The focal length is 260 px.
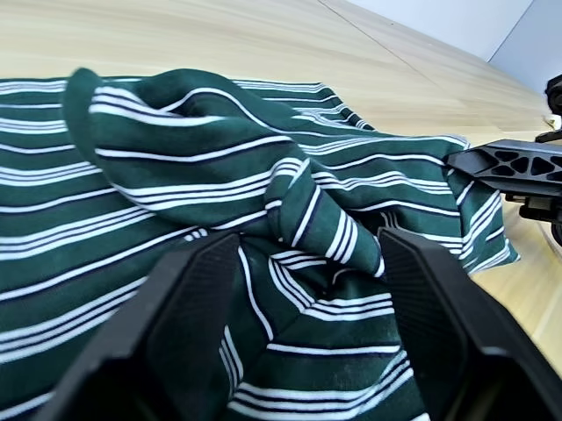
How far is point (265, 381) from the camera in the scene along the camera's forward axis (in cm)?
10.5

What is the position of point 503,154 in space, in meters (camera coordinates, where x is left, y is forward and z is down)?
(-0.151, 0.185, -0.049)

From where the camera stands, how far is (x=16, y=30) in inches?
7.03

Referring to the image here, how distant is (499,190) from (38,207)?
0.883ft

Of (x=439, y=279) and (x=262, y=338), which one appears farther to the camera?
(x=262, y=338)

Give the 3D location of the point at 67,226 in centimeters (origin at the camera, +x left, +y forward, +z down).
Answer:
(9.4, 11.4, 0.1)

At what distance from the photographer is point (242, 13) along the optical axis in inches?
13.75

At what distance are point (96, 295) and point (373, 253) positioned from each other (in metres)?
0.123

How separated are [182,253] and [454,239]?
0.529ft

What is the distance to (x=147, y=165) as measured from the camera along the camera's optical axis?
12.2 cm

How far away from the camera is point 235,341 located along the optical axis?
0.358ft

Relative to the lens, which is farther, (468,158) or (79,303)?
(468,158)

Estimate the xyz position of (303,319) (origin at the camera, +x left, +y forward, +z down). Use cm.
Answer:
(-0.7, 12.2, 4.4)

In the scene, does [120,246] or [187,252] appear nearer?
[187,252]

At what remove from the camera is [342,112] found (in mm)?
254

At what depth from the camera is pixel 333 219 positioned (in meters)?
0.129

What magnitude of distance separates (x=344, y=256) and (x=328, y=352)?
4.3 cm

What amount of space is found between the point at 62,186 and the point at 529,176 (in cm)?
27.5

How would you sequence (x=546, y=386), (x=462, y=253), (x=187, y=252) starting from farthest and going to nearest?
(x=462, y=253)
(x=187, y=252)
(x=546, y=386)

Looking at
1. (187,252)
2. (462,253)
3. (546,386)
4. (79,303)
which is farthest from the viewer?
(462,253)

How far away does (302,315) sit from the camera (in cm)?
12.3

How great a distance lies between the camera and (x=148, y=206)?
123 millimetres

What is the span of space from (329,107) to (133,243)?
0.214 m
